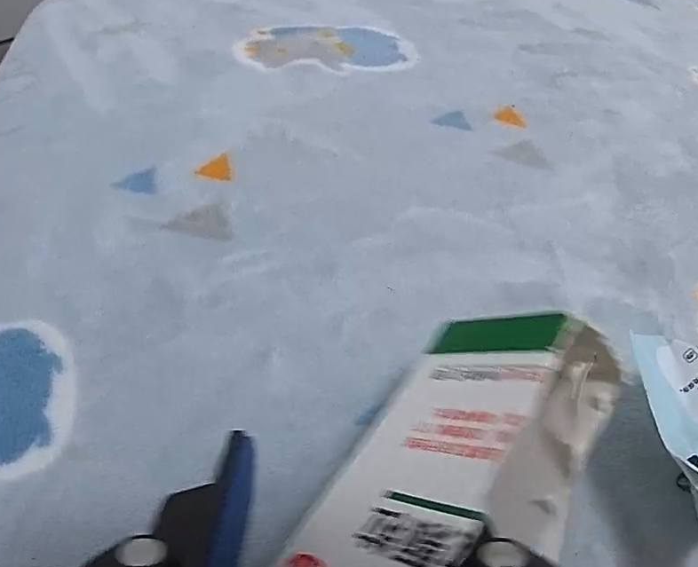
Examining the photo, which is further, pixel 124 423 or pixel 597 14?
pixel 597 14

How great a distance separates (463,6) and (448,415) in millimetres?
292

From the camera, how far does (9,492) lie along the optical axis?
116 mm

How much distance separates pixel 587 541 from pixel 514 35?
27.7 cm

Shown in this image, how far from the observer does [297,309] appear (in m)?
0.16

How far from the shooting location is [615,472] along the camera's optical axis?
0.438ft

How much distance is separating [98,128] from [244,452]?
16.9cm

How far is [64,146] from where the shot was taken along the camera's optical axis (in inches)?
7.97

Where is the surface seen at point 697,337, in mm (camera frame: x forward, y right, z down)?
(166, 124, 17)

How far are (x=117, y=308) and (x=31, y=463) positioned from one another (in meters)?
0.05

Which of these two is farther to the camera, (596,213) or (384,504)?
(596,213)

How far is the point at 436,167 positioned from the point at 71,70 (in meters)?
0.19

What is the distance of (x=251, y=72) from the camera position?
241 millimetres

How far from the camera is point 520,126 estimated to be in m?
0.23

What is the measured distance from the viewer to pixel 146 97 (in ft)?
0.74

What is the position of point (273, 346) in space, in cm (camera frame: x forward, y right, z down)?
(15.1, -2.1, 1.8)

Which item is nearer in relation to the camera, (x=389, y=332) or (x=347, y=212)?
(x=389, y=332)

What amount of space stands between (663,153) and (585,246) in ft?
0.33

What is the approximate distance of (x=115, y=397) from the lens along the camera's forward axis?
0.448ft

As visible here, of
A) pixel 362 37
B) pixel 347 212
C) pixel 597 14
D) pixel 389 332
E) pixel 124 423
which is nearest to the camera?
pixel 124 423

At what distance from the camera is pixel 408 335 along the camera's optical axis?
0.513 feet

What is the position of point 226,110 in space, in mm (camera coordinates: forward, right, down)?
(220, -51, -74)

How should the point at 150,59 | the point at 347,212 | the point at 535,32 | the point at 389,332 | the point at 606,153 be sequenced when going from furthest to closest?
the point at 535,32 > the point at 150,59 > the point at 606,153 > the point at 347,212 > the point at 389,332
